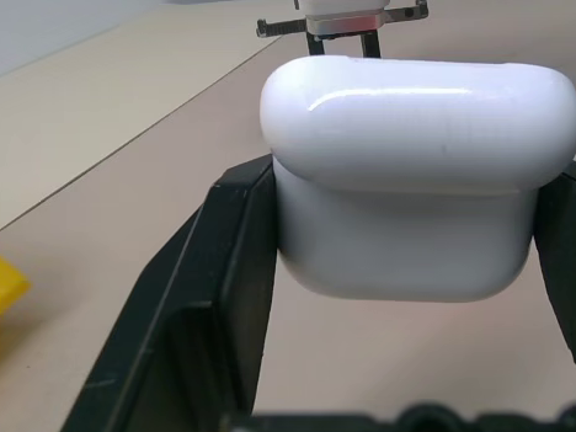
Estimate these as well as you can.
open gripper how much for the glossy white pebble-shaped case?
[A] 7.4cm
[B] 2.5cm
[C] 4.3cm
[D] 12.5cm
C
